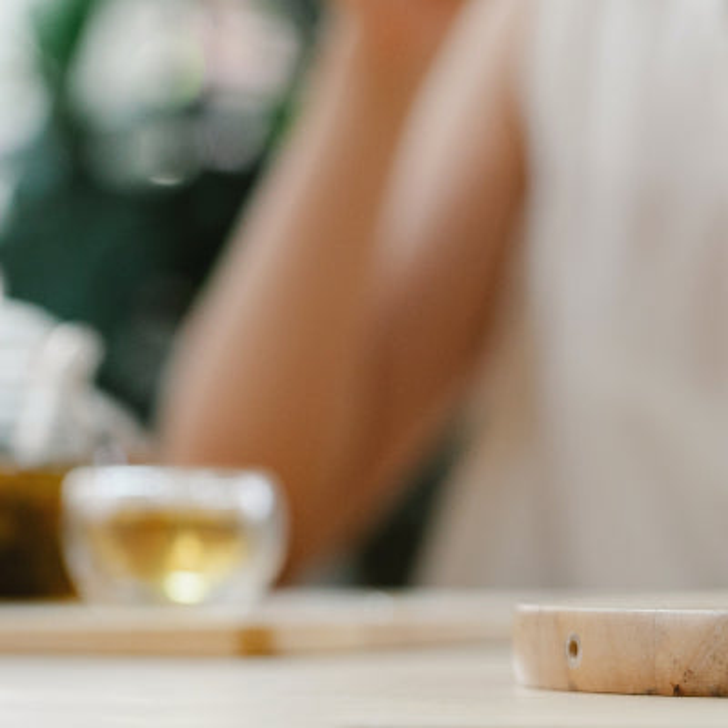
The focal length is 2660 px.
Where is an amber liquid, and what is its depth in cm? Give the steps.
Position in the image: (170, 552)
Opposite edges: (88, 546), (248, 554)
Apparent size = sqrt((248 - 88)**2 + (554 - 546)**2) = 160 px
Physical size ~ 5.5 cm
Depth = focal length * physical size / apparent size = 2660 * 5.5 / 160 = 91.4 cm
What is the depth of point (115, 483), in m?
0.91
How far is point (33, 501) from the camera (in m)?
1.00
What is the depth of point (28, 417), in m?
1.03
